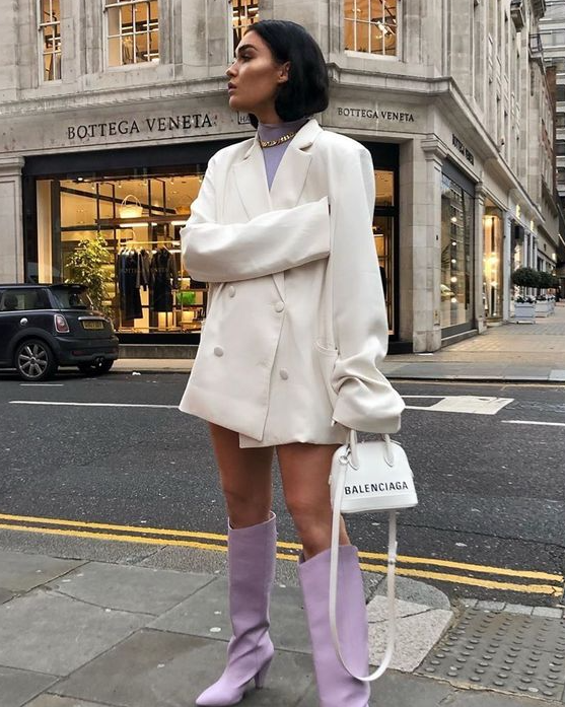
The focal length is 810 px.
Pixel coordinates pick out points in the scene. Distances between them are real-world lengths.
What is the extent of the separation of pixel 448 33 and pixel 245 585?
19314 mm

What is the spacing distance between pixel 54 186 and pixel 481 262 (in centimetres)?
1359

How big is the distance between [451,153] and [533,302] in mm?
18706

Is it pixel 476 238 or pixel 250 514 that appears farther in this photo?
pixel 476 238

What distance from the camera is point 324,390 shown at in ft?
7.22

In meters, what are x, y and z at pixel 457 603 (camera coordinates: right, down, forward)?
(0.79, 1.12, 3.62)

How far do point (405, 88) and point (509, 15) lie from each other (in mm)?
19747

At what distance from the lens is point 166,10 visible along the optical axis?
17872mm

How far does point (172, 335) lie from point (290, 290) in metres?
16.5

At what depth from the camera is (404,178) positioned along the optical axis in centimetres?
1783

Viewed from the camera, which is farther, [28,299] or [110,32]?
[110,32]

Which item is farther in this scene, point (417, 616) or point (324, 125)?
point (324, 125)

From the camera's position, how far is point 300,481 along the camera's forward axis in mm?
2212

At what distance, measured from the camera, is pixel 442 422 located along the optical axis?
27.7 ft

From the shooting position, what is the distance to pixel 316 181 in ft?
7.43

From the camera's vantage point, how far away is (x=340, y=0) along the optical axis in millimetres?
17021

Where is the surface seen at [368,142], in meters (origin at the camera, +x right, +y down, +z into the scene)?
(1.90, -4.64, 17.83)

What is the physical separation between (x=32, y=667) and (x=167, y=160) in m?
16.3

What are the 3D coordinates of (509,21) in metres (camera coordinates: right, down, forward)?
(9.51, -13.87, 33.90)

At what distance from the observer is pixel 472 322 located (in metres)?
25.1

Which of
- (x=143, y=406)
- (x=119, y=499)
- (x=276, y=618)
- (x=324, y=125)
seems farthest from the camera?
(x=324, y=125)

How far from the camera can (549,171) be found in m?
65.4

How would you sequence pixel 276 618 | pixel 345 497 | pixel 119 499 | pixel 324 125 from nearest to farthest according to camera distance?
1. pixel 345 497
2. pixel 276 618
3. pixel 119 499
4. pixel 324 125
